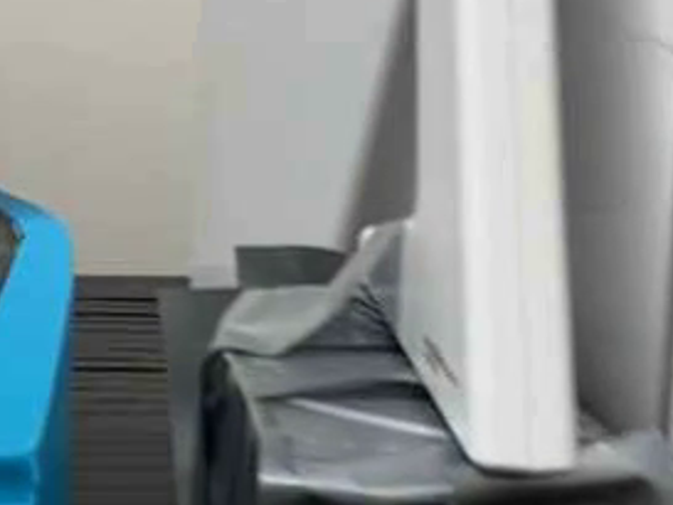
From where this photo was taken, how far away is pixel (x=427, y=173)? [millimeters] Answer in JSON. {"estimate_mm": 245}
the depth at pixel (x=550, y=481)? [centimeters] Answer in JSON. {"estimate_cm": 23.0}
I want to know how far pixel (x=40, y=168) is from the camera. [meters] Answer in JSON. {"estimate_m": 0.938}
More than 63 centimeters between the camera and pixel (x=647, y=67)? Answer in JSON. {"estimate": false}
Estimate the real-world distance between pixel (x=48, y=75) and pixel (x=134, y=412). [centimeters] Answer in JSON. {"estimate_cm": 48.5}
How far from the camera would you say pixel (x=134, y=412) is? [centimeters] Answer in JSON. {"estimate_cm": 53.1}
